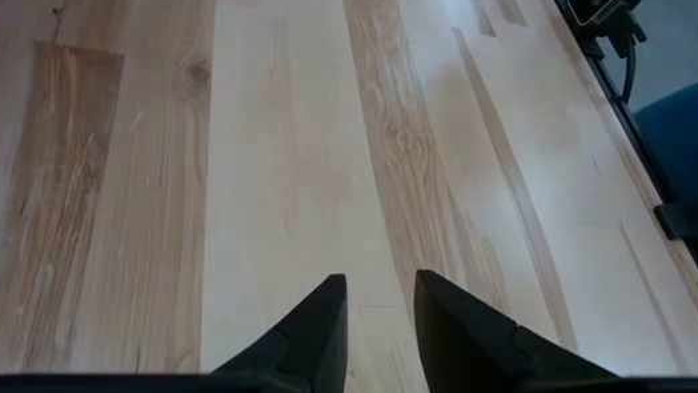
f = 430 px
**Question:** Tell me the distance from the camera to the spot at <97, 336>.
**Answer:** 16 cm.

**Question:** Tell me the distance from the camera to the spot at <565, 120>.
**Answer:** 34 cm.

**Question:** Tell me the distance from the camera to the spot at <354, 217>.
**Answer:** 22 cm.

**Question:** Tell me the distance from the camera to the spot at <268, 24>.
**Answer:** 28 cm.

**Question:** Tell me the distance from the camera to the spot at <301, 11>.
**Answer:** 29 cm.

**Question:** Tell me the distance from the camera to the spot at <545, 89>.
**Answer:** 35 cm.

